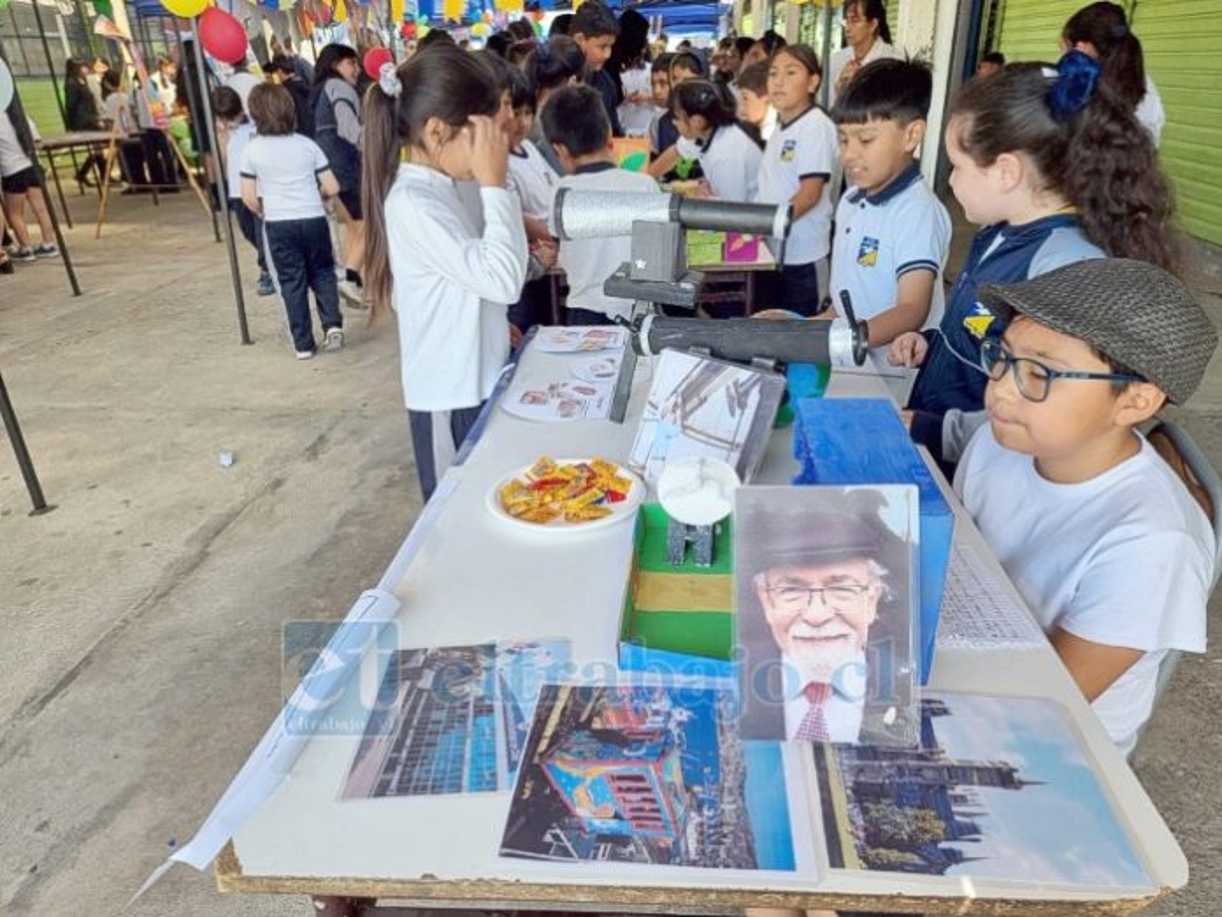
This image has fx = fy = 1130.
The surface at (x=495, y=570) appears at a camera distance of 136cm.
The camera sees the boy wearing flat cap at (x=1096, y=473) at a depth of 130cm.
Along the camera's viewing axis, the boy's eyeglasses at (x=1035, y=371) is 124cm out.
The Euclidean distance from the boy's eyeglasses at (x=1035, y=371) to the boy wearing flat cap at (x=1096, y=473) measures 16cm.
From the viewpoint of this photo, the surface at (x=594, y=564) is 137cm away.
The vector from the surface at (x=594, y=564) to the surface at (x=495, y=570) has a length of 12cm.
